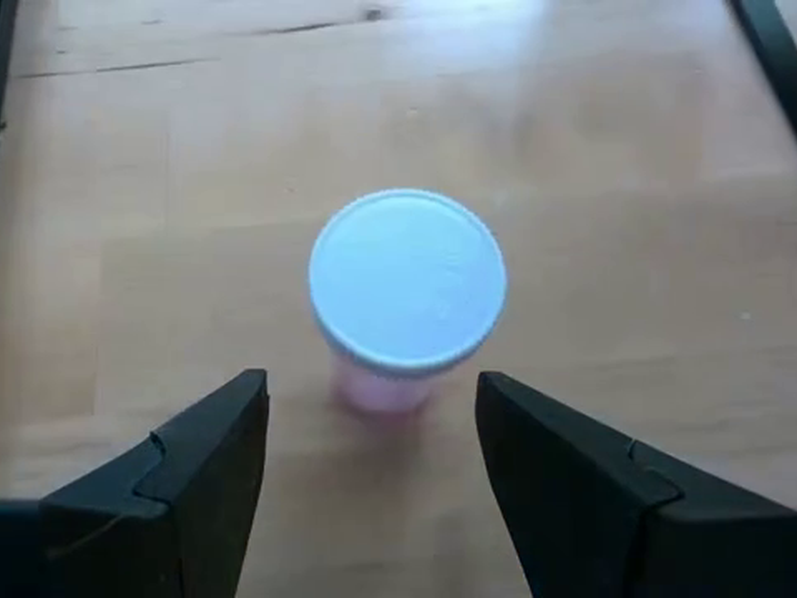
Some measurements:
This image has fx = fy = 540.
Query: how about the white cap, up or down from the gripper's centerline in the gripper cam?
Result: Should be up.
